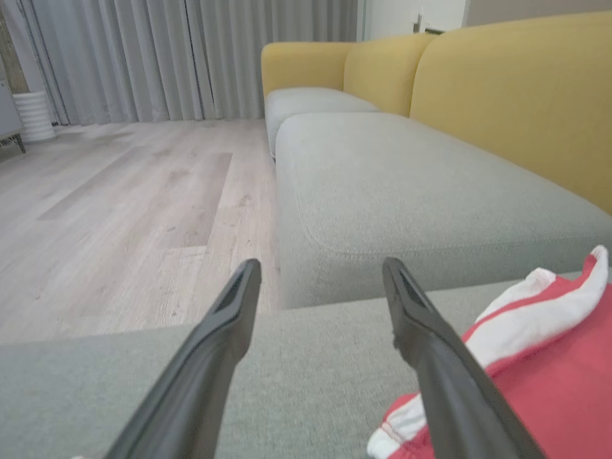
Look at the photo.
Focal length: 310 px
Seen from the camera, the wood floor at (72, 210) lies at a depth of 1.338 m.
The distance between the camera and point (60, 299) comes out to 0.839 m.
Relative to the camera, point (441, 47) sits at a depth of 1.160 m.
Between point (8, 59) and point (39, 330), the greater distance from the camera belongs to point (8, 59).
From where the picture was taken, point (361, 269) is about 0.416 m away.
Between point (55, 375) and point (343, 406), the one closer to the camera is point (343, 406).
